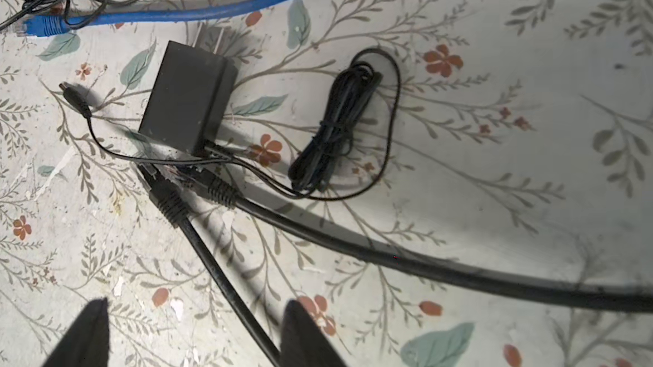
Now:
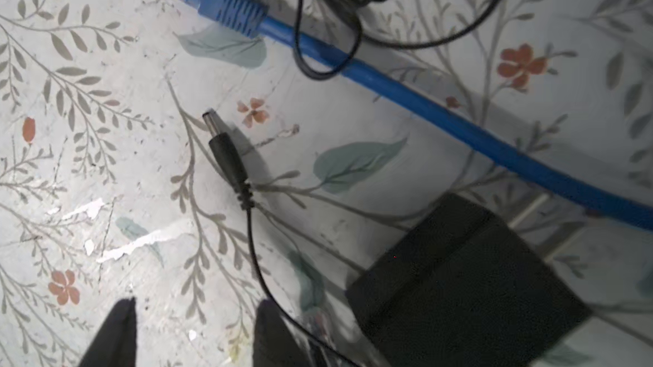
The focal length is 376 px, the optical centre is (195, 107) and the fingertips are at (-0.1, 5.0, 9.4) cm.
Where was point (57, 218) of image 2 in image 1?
[7, 189]
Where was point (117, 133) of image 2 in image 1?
[24, 122]
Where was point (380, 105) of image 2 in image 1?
[138, 30]
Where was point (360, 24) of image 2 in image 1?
out of view
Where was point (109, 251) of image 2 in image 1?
[38, 191]
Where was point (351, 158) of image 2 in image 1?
[135, 65]
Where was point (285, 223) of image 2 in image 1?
[117, 119]
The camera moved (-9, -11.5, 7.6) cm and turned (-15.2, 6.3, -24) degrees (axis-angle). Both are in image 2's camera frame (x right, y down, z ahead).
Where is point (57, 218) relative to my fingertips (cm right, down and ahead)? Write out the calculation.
Match in image 1: (7, 189)
Lens distortion: small
Without the rotation = (7, 189) rotated by (15.2, -6.3, 24) degrees = (-46, -5)
Shift in y = -5 - 218 = -223 px
Pixels from centre = -5 - 107 = -112 px
Depth = (focal length * move down - pixels from centre * move ahead) / shift = (376 * (-11.5) - (-112) * 7.6) / (-223) = (-4324 - (-851.2)) / (-223) = -3472.8 / (-223) = 15.6 cm
Right of the camera: about -5.7 cm
Down from the camera: about 4.3 cm
Offset = (right, down, depth) - fingertips = (-5.7, 4.3, 15.6) - (-0.1, 5.0, 9.4) = (-5.6, -0.7, 6.2) cm
Between the fingers? no
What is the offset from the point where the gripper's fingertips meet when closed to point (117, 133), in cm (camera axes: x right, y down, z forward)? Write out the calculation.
Match in image 1: (24, 122)
Lens distortion: small
Without the rotation = (24, 122) rotated by (15.2, -6.3, 24) degrees = (-7, -68)
Shift in y = -68 - 133 = -201 px
Pixels from centre = -68 - 107 = -175 px
Depth = (focal length * move down - pixels from centre * move ahead) / shift = (376 * (-11.5) - (-175) * 7.6) / (-201) = (-4324 - (-1330)) / (-201) = -2994 / (-201) = 14.9 cm
Right of the camera = (x - centre x) * depth / focal length = (117 - 195) * 14.9 / 376 = -3.1 cm
Down from the camera = (y - centre y) * depth / focal length = (133 - 107) * 14.9 / 376 = 1.0 cm
Offset = (right, down, depth) - fingertips = (-3.1, 1.0, 14.9) - (-0.1, 5.0, 9.4) = (-3.0, -4.0, 5.5) cm
Between the fingers? no
